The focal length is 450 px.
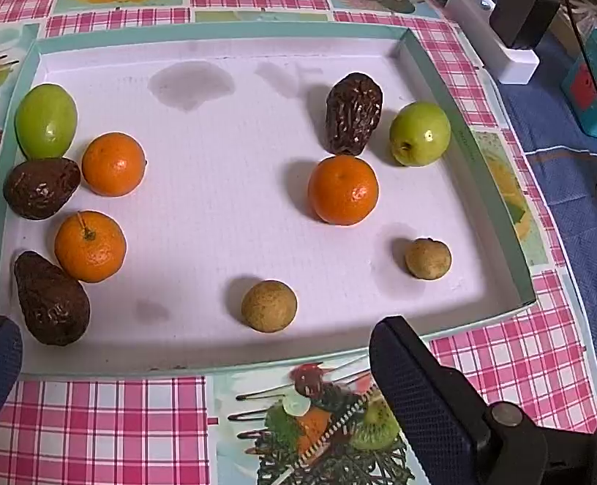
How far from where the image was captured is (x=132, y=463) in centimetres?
17.8

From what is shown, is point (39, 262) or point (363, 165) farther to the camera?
point (363, 165)

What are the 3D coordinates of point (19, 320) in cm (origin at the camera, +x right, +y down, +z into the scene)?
(-13.8, 4.4, 19.3)

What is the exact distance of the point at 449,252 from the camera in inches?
9.57

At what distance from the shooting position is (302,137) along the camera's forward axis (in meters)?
0.28

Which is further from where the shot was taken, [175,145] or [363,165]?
[175,145]

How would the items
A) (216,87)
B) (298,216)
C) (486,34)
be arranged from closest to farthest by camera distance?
(298,216), (216,87), (486,34)

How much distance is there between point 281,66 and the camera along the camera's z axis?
313 millimetres

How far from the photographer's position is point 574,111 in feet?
1.23

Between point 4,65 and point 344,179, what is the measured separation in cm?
27.0

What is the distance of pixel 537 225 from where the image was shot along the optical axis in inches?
11.70

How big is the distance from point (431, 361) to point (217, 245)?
0.540 feet

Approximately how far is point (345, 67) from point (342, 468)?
0.891 feet

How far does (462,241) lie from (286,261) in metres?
0.12

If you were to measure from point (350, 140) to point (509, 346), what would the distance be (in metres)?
0.16

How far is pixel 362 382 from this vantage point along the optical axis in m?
0.22

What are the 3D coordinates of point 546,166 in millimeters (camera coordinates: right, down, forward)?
(208, -54, 326)

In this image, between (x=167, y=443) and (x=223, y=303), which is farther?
(x=223, y=303)

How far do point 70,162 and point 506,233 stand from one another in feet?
0.85

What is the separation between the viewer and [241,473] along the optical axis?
7.36 inches

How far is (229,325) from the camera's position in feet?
0.72

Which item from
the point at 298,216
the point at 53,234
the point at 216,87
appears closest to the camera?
the point at 53,234

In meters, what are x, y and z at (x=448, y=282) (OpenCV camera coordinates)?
(0.090, 0.024, 0.257)
